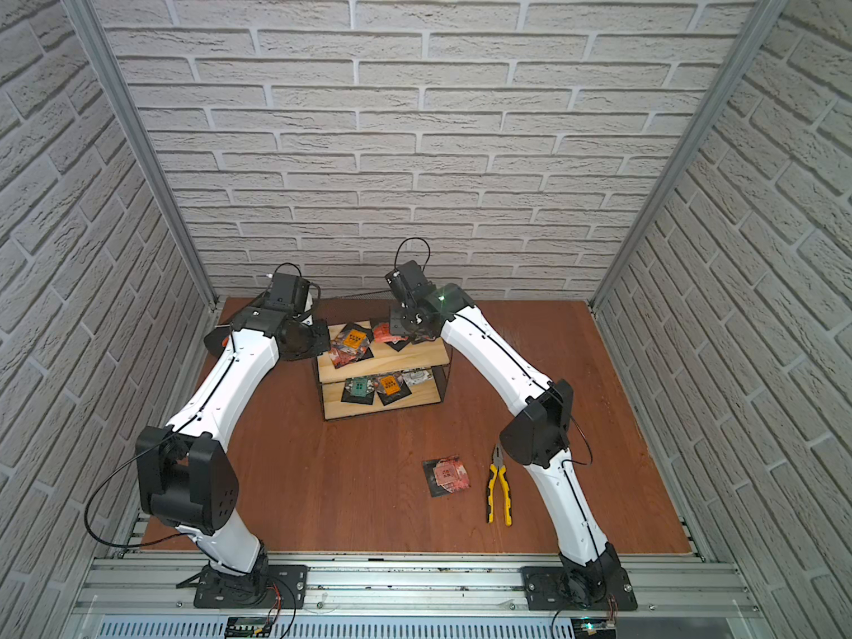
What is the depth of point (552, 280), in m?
1.21
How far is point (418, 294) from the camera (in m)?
0.71
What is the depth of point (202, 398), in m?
0.49
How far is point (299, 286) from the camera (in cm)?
68.5
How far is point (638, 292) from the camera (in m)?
1.08
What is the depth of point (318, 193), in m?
1.00
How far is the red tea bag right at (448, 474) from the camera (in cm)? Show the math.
Edge pixels: (428, 479), (467, 468)
True size ≈ 9.1 cm
Apparent size = √((467 − 428)² + (479 − 468)²) = 41 px
Focal length ≈ 410 px
Depth = focal length × true size ÷ apparent size = 410 × 9.1 ÷ 41 = 91.0 cm
